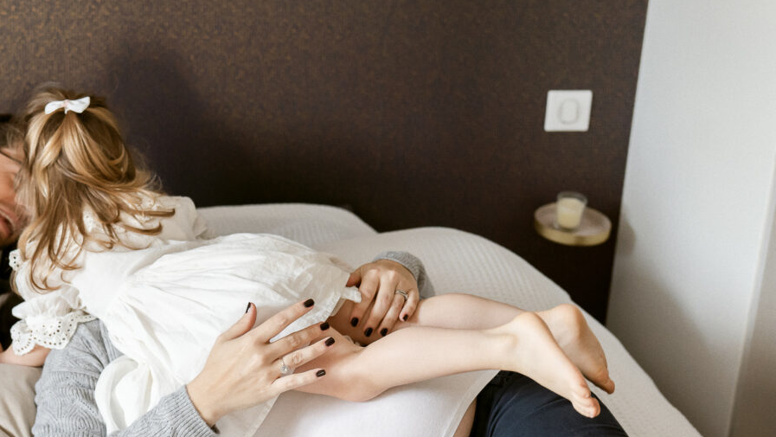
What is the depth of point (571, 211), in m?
2.016
